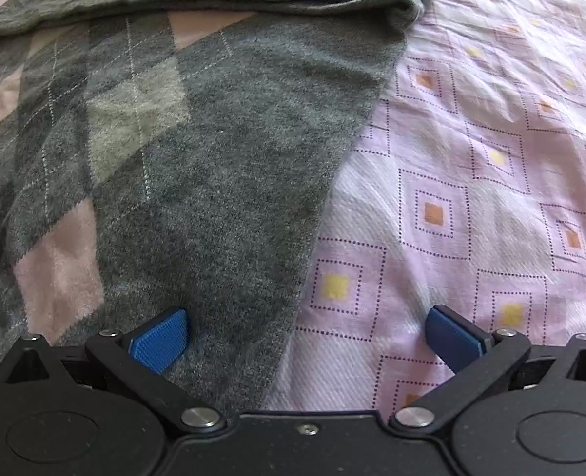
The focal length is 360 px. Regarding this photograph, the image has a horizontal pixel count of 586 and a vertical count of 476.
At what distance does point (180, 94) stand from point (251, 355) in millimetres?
136

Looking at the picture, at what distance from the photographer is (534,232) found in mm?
149

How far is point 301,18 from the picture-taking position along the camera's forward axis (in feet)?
0.664

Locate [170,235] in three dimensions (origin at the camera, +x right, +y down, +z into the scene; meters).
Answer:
(-0.053, -0.001, 0.151)

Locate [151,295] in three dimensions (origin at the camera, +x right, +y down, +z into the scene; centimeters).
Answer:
(-5.9, 2.4, 14.3)

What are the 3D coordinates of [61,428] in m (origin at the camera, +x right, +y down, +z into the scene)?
(-0.041, 0.034, 0.048)

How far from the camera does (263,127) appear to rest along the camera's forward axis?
6.60 inches

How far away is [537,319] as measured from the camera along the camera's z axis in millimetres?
134

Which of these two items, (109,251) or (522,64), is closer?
(109,251)

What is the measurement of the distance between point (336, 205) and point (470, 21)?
19.3 centimetres

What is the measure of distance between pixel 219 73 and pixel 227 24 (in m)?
0.051

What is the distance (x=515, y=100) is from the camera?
17.8 centimetres

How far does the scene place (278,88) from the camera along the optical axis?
0.178 m

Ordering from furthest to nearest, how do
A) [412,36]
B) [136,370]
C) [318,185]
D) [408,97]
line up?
[412,36]
[408,97]
[318,185]
[136,370]

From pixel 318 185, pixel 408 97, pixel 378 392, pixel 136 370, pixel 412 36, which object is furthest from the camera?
pixel 412 36

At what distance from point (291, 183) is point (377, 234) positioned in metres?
0.042

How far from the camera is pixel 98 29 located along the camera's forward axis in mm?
212

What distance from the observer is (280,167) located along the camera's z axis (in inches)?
6.23

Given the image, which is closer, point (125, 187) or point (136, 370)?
point (136, 370)

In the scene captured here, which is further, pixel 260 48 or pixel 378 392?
pixel 260 48

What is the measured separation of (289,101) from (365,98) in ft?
0.125

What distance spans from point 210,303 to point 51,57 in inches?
9.04

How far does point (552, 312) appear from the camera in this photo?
0.134 metres
